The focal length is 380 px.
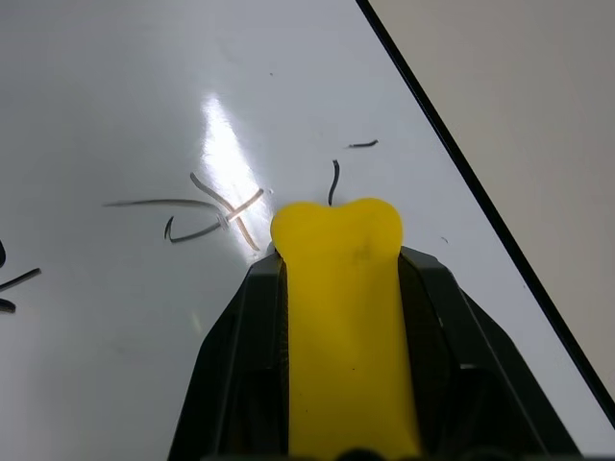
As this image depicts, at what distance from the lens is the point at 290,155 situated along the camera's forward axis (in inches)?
4.74

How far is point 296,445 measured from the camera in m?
0.076

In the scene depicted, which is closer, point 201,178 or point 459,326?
point 459,326

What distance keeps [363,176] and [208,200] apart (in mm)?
49

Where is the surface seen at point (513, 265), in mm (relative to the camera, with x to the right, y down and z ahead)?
(63, 11, 112)

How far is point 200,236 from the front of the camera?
4.32 inches

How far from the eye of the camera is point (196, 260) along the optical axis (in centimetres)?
10.8

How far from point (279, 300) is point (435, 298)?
0.030m

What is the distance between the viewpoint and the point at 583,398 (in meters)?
0.102

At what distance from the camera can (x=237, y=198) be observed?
0.376 ft

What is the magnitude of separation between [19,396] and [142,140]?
2.95 inches

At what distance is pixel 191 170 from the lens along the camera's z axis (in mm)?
114

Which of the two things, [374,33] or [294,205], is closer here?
[294,205]

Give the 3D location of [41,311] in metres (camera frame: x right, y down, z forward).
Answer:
(-0.069, 0.022, 0.099)

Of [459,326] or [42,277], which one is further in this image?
[42,277]

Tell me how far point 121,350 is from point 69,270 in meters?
0.026

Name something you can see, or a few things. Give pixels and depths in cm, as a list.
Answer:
- eraser (338, 289): 9.0 cm

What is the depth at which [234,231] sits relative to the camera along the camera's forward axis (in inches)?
4.40
